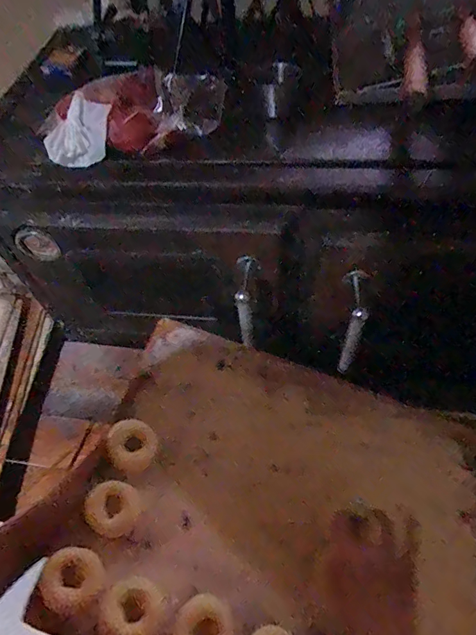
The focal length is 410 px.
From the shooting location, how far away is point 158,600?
49.0 cm

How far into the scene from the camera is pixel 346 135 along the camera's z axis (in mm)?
646

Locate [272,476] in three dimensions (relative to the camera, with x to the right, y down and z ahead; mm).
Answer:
(51, 230, 593)

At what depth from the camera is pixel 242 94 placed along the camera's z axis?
2.130 ft

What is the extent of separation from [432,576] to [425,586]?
0.019m

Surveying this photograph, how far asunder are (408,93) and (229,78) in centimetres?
27.3

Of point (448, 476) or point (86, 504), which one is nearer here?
point (86, 504)

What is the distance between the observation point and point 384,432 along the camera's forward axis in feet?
2.155

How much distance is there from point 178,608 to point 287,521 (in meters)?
0.172

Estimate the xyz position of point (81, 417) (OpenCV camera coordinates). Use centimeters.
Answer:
(-39.4, 25.3, 103.2)

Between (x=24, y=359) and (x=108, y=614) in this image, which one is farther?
(x=24, y=359)

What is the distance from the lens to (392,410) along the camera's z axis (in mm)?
683

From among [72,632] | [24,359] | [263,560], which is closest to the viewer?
[72,632]

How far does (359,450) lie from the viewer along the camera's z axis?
630mm

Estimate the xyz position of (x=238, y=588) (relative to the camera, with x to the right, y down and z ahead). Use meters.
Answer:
(0.001, 0.338, 0.511)

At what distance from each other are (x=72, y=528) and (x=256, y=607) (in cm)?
24.7

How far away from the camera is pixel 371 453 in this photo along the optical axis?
63.2 cm

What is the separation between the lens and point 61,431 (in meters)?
1.011

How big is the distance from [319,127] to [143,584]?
0.689 meters

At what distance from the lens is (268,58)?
0.643 metres

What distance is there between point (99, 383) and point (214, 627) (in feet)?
2.343

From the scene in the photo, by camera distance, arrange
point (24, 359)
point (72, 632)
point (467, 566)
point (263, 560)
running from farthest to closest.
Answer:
point (24, 359) > point (467, 566) > point (263, 560) > point (72, 632)
